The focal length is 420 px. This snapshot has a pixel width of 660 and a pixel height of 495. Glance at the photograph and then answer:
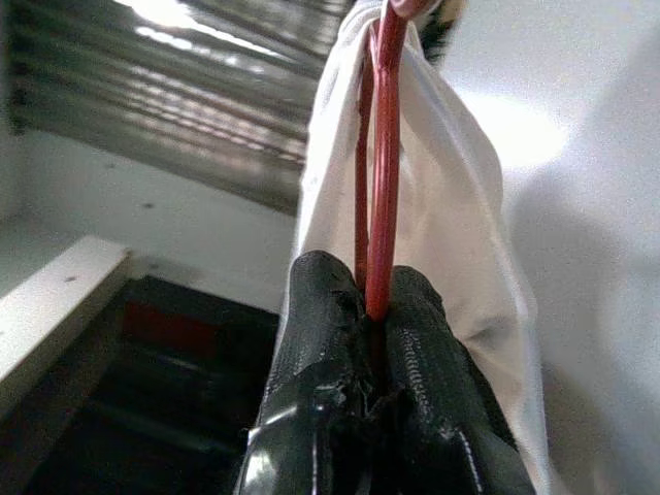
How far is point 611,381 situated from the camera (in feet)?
0.50

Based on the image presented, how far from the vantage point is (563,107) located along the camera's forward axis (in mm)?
242

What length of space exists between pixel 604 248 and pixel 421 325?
146 mm

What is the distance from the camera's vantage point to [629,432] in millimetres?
142

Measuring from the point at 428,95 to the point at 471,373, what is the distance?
8.5 centimetres

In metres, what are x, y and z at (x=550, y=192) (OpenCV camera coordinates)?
(0.117, -0.027, 0.228)

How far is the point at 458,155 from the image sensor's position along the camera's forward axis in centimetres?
13.0

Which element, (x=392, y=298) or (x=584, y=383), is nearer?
(x=392, y=298)

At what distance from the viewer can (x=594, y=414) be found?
0.15m

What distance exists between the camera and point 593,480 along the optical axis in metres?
0.15

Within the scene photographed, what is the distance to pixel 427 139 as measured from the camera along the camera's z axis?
0.13m

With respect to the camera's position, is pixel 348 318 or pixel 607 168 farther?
pixel 607 168

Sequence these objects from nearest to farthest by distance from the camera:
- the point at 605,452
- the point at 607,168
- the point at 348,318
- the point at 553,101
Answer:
1. the point at 348,318
2. the point at 605,452
3. the point at 607,168
4. the point at 553,101

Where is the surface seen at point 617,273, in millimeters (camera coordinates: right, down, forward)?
(111, 13, 165)

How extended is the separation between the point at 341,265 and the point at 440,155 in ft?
0.21

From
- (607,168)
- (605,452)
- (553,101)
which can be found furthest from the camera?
(553,101)

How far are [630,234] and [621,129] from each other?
5.6 cm

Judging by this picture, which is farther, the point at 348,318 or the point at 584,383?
the point at 584,383

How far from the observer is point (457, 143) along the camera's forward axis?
0.13 metres

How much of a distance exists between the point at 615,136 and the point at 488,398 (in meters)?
0.18

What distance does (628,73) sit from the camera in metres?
0.20

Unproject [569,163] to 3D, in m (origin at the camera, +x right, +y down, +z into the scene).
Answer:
(0.122, -0.042, 0.219)
